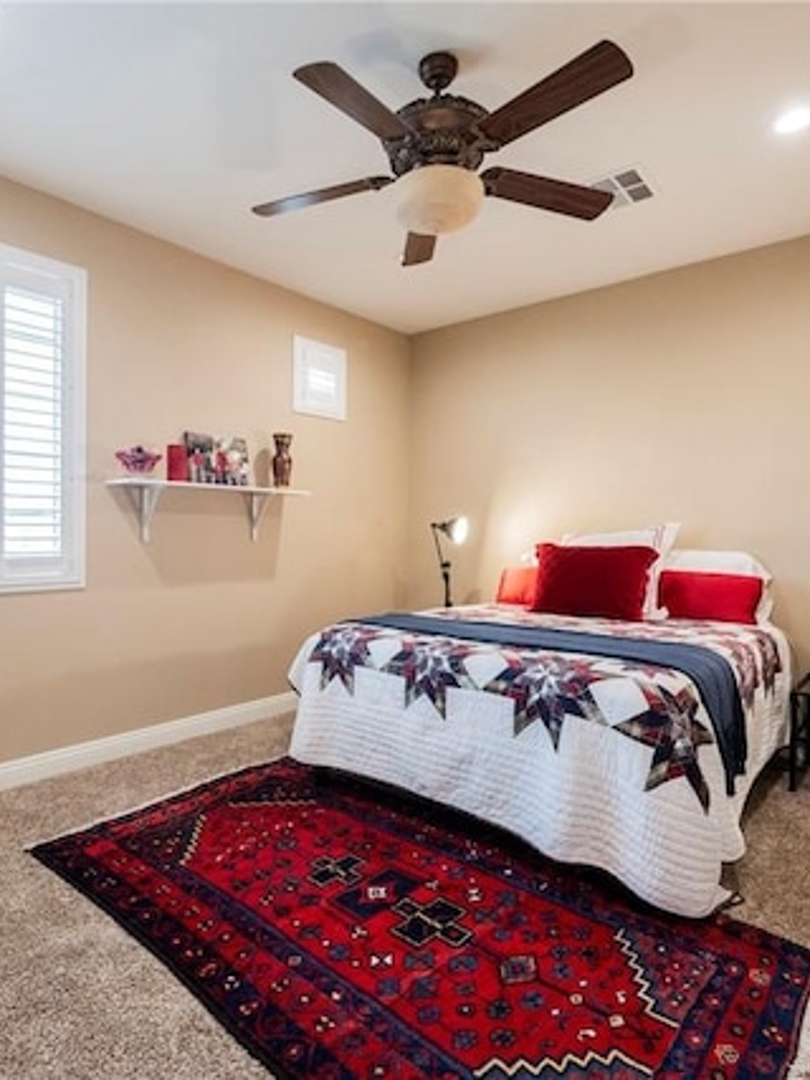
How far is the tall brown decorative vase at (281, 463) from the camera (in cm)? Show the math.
Edges: (281, 432), (281, 487)
Actual span ≈ 32.9 cm
Span in pixels = 487 − 432 = 55 px
Focal length ≈ 670 px
Depth = focal length × actual span / span in pixels = 670 × 32.9 / 55 = 400.8 cm
